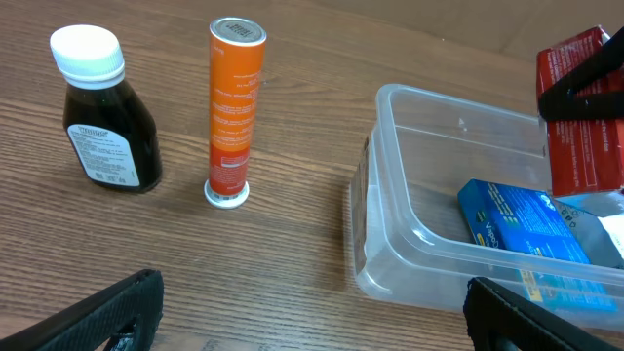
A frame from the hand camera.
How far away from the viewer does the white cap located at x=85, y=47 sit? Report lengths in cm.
15.7 cm
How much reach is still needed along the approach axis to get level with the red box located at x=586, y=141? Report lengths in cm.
7.3 cm
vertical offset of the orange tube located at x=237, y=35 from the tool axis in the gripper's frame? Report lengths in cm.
6.6 cm up
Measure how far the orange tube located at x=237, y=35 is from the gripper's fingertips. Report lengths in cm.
12.0 cm
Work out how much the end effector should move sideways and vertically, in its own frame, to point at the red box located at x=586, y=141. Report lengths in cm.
13.3 cm right, 2.1 cm up
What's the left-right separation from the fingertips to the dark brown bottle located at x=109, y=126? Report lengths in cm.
11.8 cm left
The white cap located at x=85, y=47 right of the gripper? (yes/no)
no
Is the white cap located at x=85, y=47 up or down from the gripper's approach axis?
up
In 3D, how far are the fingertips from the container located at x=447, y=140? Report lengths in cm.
20.6 cm
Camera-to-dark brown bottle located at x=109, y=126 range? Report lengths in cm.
18.3 cm
